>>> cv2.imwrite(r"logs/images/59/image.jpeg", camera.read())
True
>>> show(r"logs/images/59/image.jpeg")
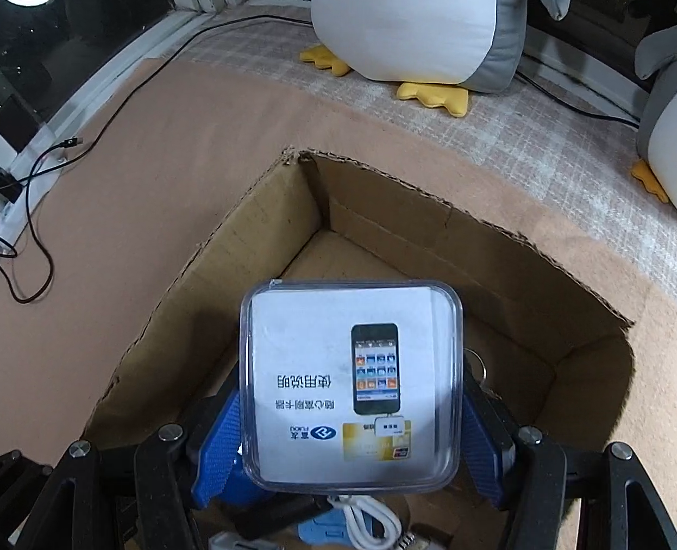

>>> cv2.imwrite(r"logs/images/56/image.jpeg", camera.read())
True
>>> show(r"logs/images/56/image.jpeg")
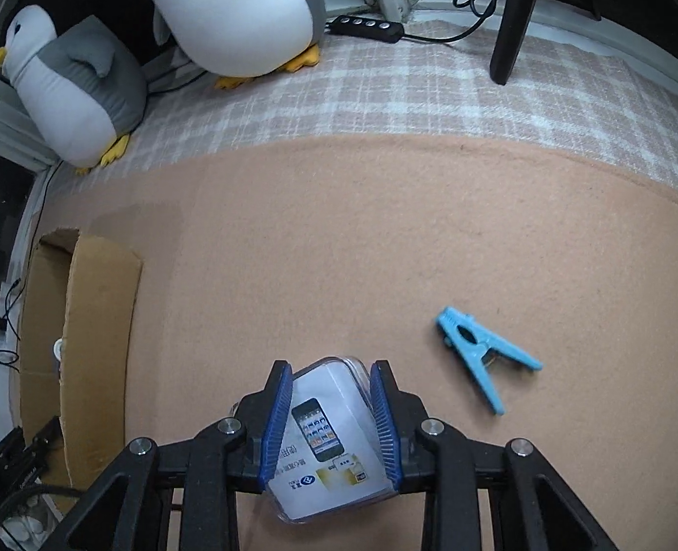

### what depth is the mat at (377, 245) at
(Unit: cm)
About 15.4cm

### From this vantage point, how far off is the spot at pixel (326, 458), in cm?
About 10.0cm

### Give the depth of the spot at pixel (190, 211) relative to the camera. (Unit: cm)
About 20.2cm

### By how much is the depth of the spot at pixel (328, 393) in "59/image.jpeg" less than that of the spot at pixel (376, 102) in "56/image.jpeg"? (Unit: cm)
8.5cm

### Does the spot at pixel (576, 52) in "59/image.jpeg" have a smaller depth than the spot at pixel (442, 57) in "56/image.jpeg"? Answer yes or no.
No

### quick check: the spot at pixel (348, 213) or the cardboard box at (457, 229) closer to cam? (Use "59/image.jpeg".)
The cardboard box at (457, 229)

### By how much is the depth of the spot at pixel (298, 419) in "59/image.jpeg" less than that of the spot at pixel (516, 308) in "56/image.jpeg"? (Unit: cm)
3.3cm

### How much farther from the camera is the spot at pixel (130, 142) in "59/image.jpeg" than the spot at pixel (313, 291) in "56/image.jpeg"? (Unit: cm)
10.9cm

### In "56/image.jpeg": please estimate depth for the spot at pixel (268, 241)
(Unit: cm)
About 17.4cm

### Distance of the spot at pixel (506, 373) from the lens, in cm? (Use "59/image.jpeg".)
About 14.5cm

